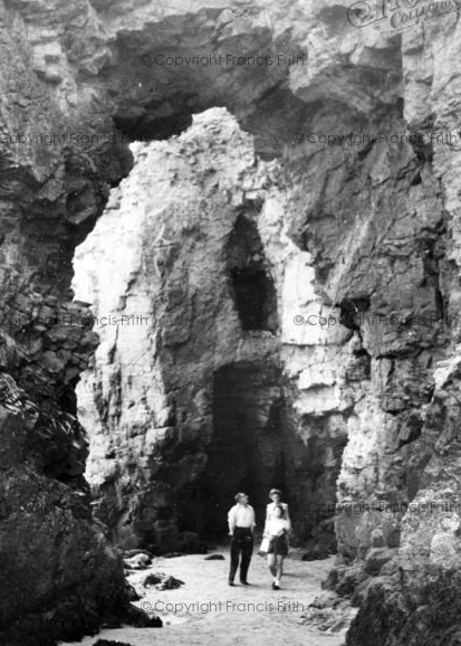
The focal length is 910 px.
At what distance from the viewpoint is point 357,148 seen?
22.2 meters

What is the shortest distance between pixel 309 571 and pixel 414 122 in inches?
473

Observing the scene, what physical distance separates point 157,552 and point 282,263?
11.6 m

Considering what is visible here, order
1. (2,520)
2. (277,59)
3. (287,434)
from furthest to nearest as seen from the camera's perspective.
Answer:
(287,434), (277,59), (2,520)

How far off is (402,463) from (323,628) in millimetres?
4774

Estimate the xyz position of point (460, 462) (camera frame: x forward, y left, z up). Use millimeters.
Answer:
(14113, -3544, -2142)

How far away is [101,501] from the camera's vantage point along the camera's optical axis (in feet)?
109

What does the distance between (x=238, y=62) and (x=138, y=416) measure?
1587 centimetres

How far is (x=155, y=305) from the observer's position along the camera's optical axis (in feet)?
114

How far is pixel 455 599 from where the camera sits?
12762mm

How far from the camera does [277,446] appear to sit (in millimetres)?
35345

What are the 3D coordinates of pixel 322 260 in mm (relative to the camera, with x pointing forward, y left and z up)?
(23678, -2372, 1606)

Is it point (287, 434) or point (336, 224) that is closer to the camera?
point (336, 224)

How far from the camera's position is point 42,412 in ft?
57.7

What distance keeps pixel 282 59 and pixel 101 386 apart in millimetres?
17518

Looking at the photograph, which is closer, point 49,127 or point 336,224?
point 49,127

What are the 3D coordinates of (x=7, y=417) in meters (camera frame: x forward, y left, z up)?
(15.68, 3.84, -1.62)

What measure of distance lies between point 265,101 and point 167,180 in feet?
45.6

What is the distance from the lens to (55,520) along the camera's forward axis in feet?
52.5

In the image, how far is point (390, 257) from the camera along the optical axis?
2066 centimetres

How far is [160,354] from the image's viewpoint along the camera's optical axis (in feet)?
112

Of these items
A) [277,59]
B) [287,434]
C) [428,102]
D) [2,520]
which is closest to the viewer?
[2,520]

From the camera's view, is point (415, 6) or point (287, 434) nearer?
point (415, 6)
